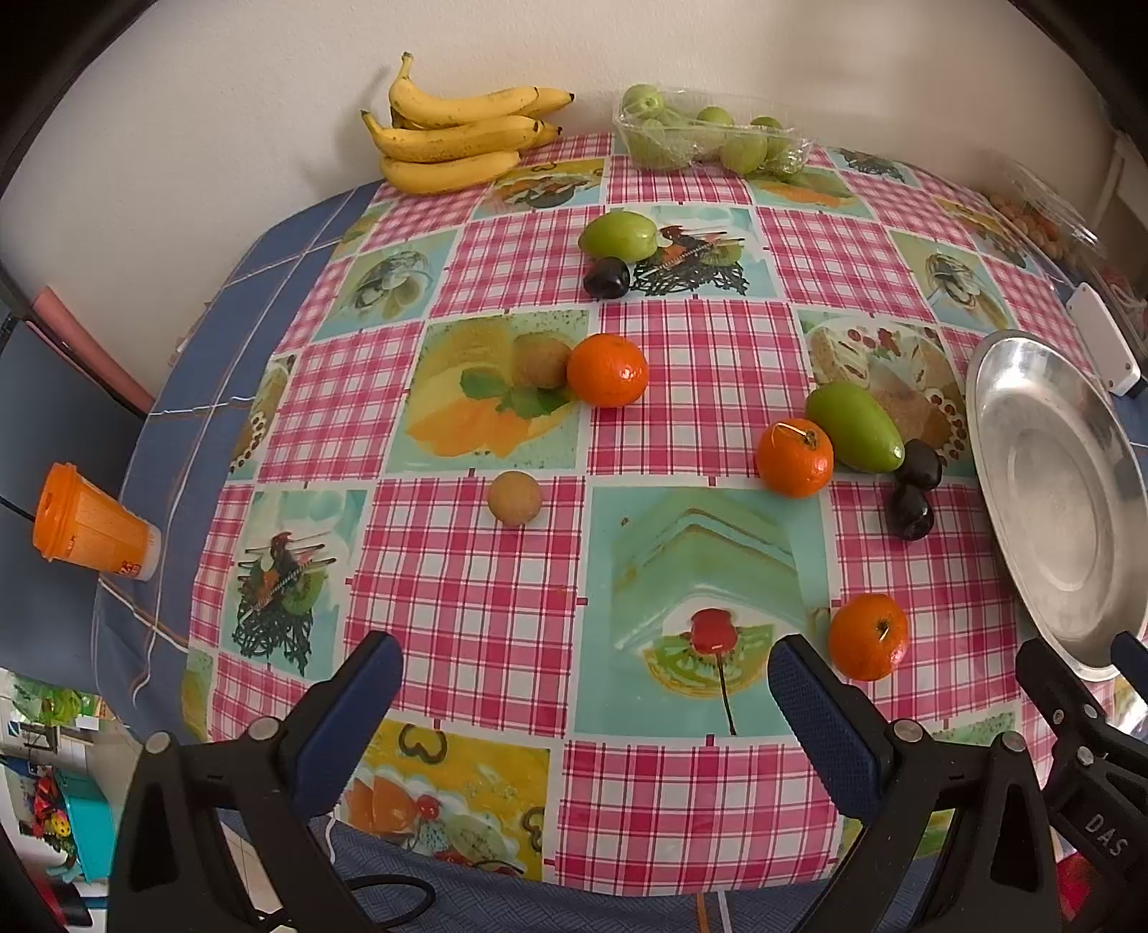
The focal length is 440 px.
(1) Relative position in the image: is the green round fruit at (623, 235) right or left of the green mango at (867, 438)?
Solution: left
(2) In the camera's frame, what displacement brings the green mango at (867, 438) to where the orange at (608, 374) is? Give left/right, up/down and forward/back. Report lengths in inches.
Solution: left: 4.8, then up: 1.3, then forward: 1.2
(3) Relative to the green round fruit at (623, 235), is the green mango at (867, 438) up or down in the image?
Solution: down
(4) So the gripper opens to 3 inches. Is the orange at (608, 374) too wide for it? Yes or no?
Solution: no
